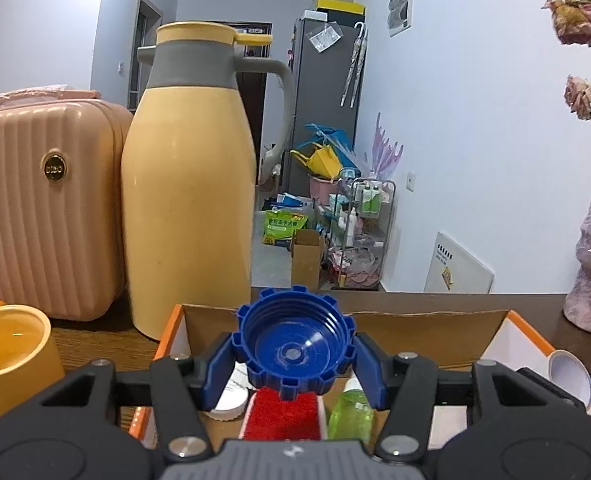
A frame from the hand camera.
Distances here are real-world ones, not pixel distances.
Work out how far the spot at pixel (x=209, y=155) is from the spot at pixel (x=564, y=123). About 92.8cm
Could you estimate how far the spot at pixel (x=104, y=79) is from the camera? About 229.9cm
Can you tell if the spot at pixel (x=530, y=107) is more than 200cm away from the camera? Nope
How far back from the lens is the spot at pixel (x=30, y=340)? About 23.9cm
In this image, is the spot at pixel (x=209, y=155) over 50cm away from the camera? Nope
Taking depth into account, what's the distance between the spot at pixel (x=104, y=79) and the spot at pixel (x=530, y=107)? About 271.5cm
I want to know how far the spot at pixel (x=326, y=103) is from the camera. About 275.8cm
